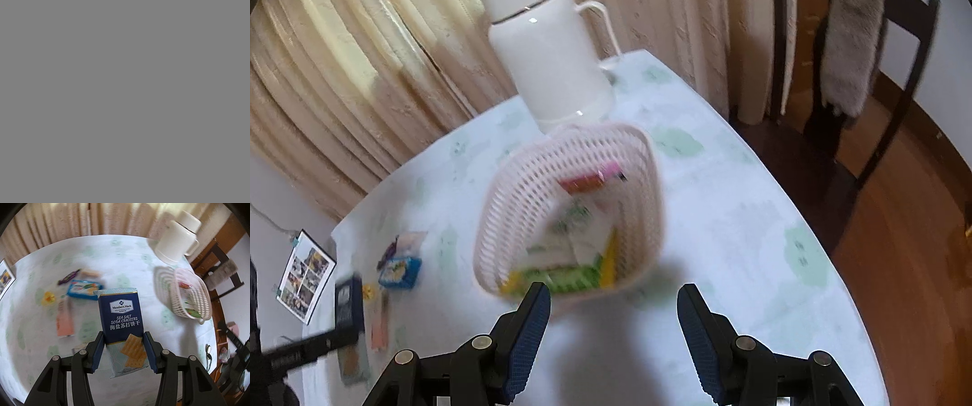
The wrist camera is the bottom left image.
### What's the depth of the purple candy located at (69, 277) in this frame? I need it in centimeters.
23.9 cm

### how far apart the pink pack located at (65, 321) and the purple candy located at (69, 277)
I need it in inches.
5.2 in

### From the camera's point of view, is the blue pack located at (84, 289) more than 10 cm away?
yep

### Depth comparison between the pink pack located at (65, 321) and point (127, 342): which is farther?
the pink pack located at (65, 321)

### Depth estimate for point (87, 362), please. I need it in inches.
2.6 in

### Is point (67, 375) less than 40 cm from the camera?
yep

